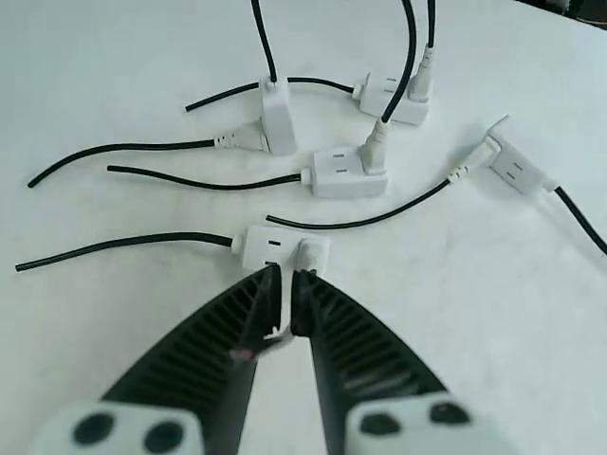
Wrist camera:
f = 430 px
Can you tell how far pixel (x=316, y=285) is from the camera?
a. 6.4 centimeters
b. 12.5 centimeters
b
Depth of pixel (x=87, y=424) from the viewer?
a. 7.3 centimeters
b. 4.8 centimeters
a
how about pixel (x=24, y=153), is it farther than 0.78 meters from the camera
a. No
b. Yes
a
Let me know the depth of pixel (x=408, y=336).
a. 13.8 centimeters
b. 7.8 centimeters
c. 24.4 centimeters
c
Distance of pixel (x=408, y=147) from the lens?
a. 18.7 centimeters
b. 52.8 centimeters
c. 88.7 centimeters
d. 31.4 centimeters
d
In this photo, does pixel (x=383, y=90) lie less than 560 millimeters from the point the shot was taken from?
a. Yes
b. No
a
